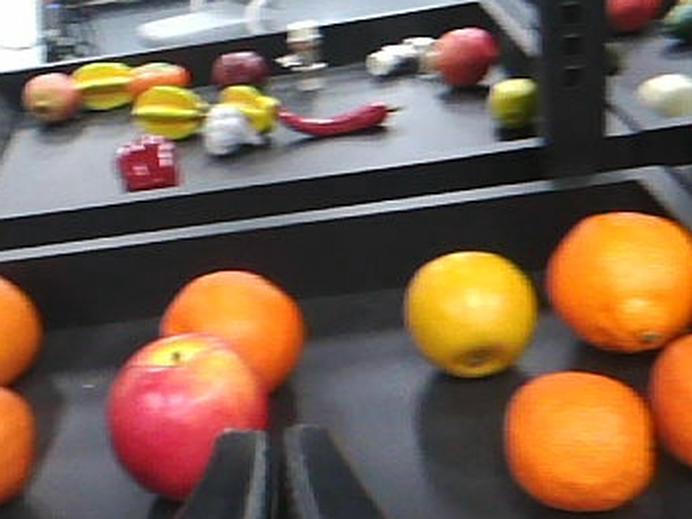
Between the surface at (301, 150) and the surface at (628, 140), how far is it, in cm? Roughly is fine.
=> 43
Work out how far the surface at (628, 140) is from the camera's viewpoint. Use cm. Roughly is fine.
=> 89
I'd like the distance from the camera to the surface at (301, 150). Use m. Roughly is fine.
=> 1.20
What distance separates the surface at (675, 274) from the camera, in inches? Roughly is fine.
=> 25
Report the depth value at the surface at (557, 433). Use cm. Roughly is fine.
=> 51
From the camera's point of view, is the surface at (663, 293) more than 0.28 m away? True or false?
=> True
